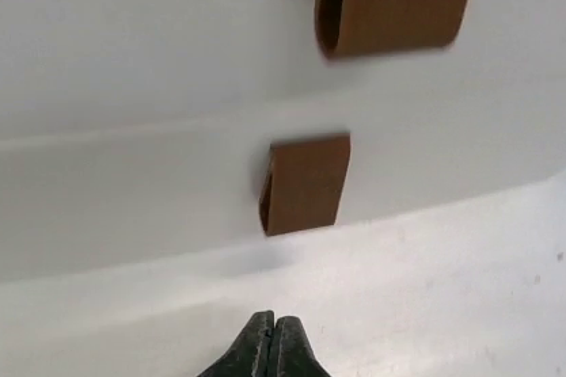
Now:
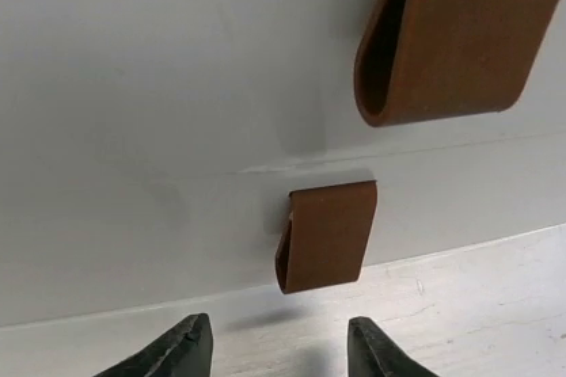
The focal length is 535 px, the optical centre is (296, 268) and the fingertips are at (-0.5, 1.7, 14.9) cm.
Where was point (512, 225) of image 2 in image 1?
[487, 181]
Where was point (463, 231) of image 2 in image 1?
[439, 183]
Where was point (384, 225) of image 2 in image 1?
[363, 181]
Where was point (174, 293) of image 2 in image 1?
[173, 248]
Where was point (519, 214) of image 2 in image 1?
[492, 167]
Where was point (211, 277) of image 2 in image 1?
[206, 231]
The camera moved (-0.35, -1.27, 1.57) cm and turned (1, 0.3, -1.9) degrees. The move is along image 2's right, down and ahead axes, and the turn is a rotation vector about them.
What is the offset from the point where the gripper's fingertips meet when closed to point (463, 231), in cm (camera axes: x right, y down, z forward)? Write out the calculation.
Same point in image 1: (439, 183)
Lens distortion: small
Without the rotation = (439, 183) rotated by (-1, -0.3, 1.9) degrees = (438, 197)
Parallax in y = 197 - 231 = -34 px
Pixels from centre = 197 - 268 = -71 px
Depth = (focal length * move down - pixels from centre * move ahead) / parallax = (535 * (-1.27) - (-71) * 1.57) / (-34) = (-679.45 - (-111.47)) / (-34) = -567.98 / (-34) = 16.7 cm
Right of the camera = (x - centre x) * depth / focal length = (463 - 296) * 16.7 / 535 = 5.2 cm
Down from the camera = (y - centre y) * depth / focal length = (231 - 268) * 16.7 / 535 = -1.2 cm
Offset = (right, down, depth) - fingertips = (5.2, -1.2, 16.7) - (-0.5, 1.7, 14.9) = (5.7, -2.9, 1.8) cm
Between the fingers? no
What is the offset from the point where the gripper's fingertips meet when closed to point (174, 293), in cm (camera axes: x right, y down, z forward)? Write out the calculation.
Same point in image 1: (173, 248)
Lens distortion: small
Without the rotation = (173, 248) rotated by (-1, -0.3, 1.9) degrees = (171, 253)
Parallax in y = 253 - 293 = -40 px
Pixels from centre = 253 - 268 = -15 px
Depth = (focal length * move down - pixels from centre * move ahead) / parallax = (535 * (-1.27) - (-15) * 1.57) / (-40) = (-679.45 - (-23.55)) / (-40) = -655.9 / (-40) = 16.4 cm
Right of the camera = (x - centre x) * depth / focal length = (174 - 296) * 16.4 / 535 = -3.7 cm
Down from the camera = (y - centre y) * depth / focal length = (293 - 268) * 16.4 / 535 = 0.8 cm
Offset = (right, down, depth) - fingertips = (-3.7, 0.8, 16.4) - (-0.5, 1.7, 14.9) = (-3.2, -0.9, 1.5) cm
Between the fingers? no
